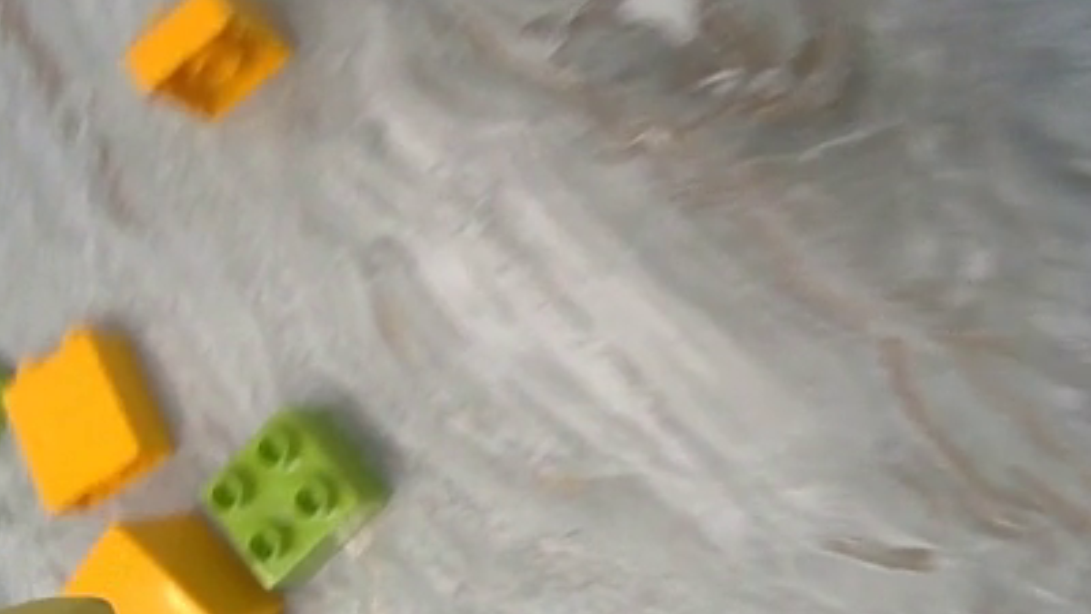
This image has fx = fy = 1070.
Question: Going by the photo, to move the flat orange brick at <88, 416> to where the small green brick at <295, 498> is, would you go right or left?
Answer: right

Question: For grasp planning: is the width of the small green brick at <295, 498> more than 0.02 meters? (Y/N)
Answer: Y

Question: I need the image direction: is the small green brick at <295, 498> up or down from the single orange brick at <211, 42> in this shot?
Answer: down

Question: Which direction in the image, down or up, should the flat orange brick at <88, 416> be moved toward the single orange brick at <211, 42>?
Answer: up

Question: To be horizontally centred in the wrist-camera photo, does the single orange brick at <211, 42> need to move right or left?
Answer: right

